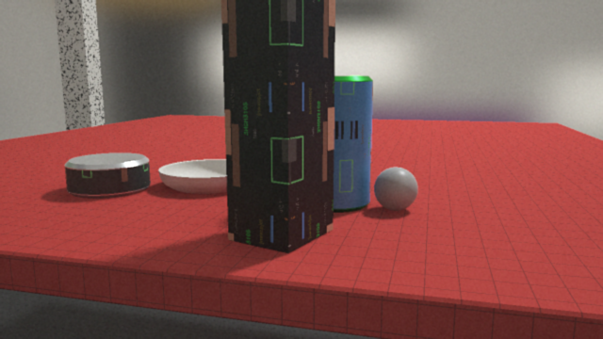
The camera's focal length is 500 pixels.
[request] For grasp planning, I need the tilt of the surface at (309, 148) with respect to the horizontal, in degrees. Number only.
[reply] 90
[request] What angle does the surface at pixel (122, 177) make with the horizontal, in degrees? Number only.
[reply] 90
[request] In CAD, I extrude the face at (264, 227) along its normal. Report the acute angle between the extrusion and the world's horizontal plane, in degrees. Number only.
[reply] 0
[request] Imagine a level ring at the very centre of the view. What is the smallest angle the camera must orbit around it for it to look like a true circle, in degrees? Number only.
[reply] 79
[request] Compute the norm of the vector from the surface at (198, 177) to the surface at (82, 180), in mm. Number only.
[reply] 115
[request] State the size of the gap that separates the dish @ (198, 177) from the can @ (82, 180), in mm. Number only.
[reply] 10
